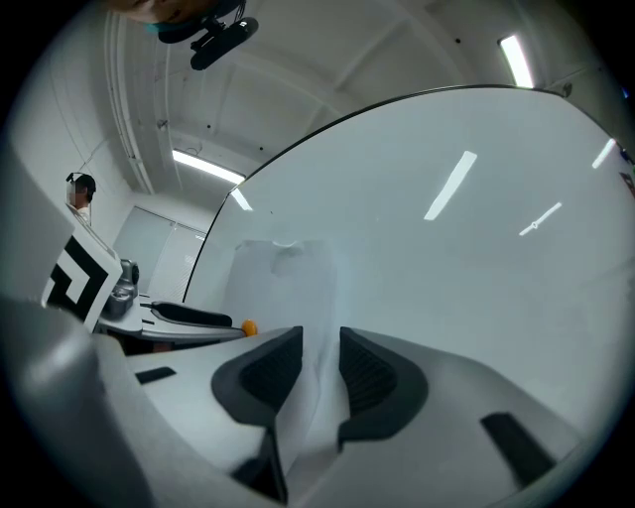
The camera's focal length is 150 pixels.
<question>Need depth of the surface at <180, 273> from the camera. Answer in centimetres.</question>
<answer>216.4 centimetres</answer>
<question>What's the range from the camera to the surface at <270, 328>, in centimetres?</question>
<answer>14.8 centimetres</answer>
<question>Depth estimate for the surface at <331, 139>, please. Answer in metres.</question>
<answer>0.271 metres</answer>
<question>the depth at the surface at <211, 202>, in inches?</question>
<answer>109.9 inches</answer>
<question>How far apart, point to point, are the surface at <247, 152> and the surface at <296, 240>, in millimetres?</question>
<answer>3238 millimetres</answer>
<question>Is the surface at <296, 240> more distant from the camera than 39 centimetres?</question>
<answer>no</answer>
